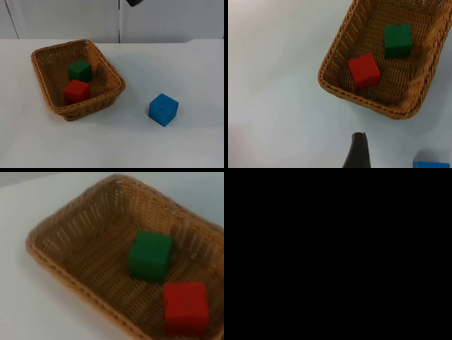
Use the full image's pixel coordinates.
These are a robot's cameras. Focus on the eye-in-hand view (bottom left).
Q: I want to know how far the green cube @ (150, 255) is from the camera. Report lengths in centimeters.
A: 48.1 cm from the camera.
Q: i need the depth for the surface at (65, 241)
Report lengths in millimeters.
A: Roughly 552 mm.
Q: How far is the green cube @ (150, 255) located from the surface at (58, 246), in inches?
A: They're about 5.5 in apart.
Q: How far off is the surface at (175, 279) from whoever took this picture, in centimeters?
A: The depth is 51.5 cm.
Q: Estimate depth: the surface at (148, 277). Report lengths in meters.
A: Close to 0.506 m.
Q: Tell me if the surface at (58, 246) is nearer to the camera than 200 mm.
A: no
